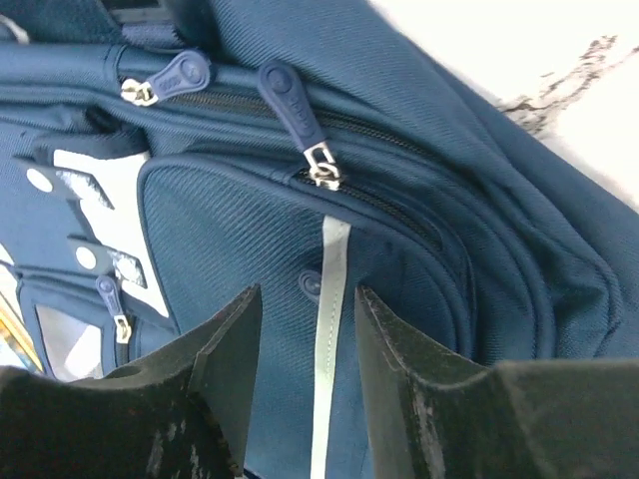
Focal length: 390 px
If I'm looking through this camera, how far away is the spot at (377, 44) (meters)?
around 0.121 meters

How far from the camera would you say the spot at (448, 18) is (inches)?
around 5.6 inches

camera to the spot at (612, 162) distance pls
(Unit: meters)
around 0.138 meters

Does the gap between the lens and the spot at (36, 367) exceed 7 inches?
yes

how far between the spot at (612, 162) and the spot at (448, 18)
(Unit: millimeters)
around 78 millimeters

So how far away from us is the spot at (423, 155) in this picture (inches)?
around 5.1 inches

